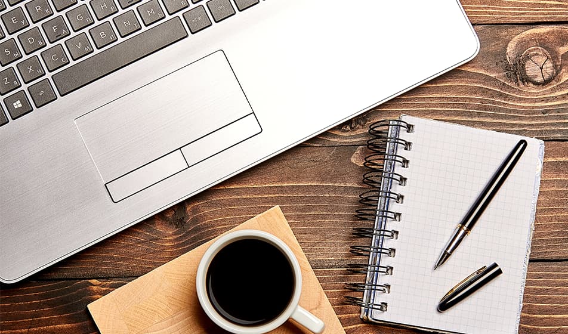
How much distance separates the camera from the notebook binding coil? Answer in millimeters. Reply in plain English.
That's 596 millimeters.
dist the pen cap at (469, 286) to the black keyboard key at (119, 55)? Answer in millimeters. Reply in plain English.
That's roughly 315 millimeters.
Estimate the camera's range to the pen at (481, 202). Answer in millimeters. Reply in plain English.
The camera is 595 millimeters from the pen at (481, 202).
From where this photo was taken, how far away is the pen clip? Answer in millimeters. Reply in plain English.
Close to 589 millimeters.
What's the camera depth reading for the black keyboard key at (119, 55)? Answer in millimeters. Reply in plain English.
Its depth is about 552 millimeters.
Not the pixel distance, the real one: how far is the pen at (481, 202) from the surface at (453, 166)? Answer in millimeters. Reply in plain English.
Around 35 millimeters.
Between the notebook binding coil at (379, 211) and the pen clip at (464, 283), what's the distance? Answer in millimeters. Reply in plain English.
roughly 85 millimeters
